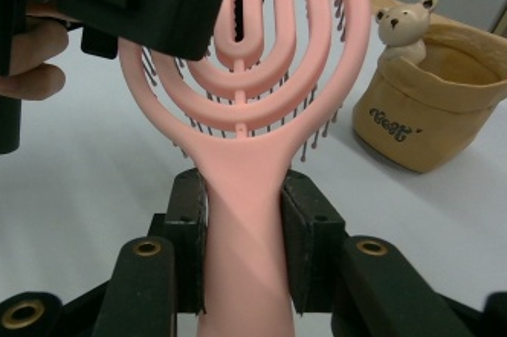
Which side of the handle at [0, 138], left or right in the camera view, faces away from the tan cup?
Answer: Left
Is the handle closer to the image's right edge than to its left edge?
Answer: No
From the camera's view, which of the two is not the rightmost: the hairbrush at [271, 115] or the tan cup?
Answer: The hairbrush
